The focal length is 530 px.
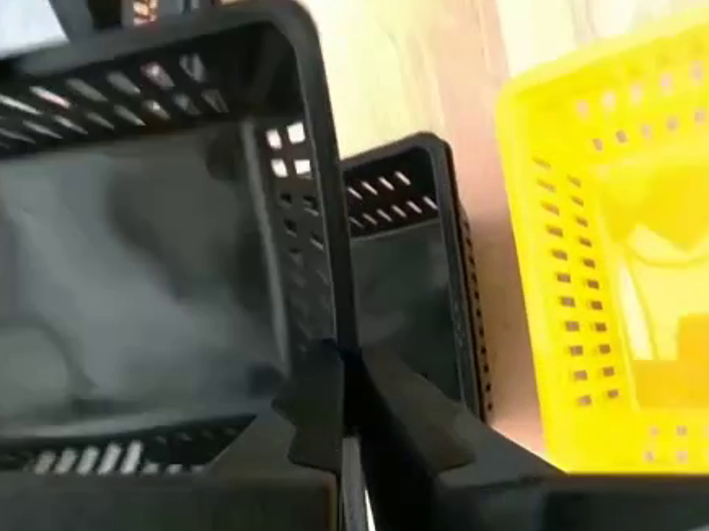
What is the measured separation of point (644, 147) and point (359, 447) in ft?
0.46

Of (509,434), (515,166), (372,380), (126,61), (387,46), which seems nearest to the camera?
(372,380)

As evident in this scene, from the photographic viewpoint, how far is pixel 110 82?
0.12m

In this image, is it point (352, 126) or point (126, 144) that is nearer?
point (126, 144)

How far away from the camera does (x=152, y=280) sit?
0.506 ft

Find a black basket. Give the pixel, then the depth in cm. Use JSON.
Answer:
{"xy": [87, 292], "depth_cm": 15.4}

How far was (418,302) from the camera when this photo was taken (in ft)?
0.70

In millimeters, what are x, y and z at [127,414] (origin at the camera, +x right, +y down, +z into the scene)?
(-70, 46, 155)

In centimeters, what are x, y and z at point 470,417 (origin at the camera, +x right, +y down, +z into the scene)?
(1.6, 2.1, 7.4)

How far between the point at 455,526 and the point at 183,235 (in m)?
0.12

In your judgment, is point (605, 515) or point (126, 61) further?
point (126, 61)

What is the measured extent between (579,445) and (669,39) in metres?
0.10

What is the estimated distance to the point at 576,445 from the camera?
0.13m

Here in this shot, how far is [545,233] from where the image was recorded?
0.490 feet

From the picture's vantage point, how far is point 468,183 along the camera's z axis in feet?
0.70

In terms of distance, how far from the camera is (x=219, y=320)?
154 mm

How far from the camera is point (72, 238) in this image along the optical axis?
0.499 ft

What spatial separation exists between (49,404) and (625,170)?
19.9 cm
